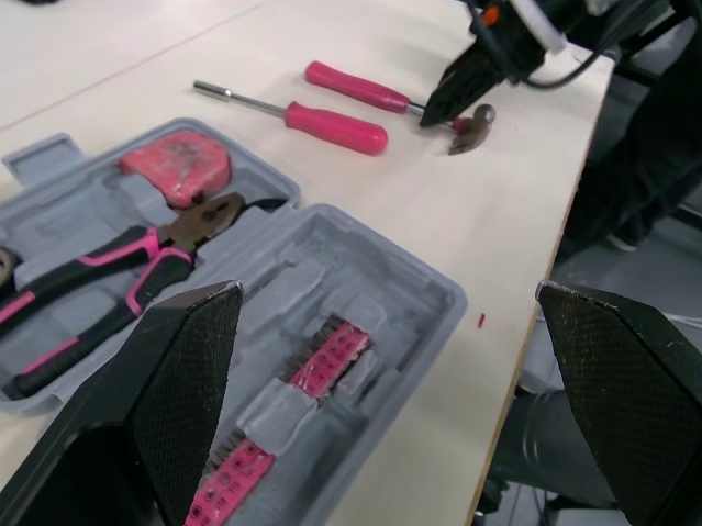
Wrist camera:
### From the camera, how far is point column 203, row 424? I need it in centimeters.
7.7 cm

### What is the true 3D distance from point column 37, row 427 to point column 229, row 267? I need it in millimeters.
115 mm

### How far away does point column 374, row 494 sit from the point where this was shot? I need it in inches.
8.1 in

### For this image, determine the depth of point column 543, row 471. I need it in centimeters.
41.6 cm

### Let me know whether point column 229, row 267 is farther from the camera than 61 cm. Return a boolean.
false

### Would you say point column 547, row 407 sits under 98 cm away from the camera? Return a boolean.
true

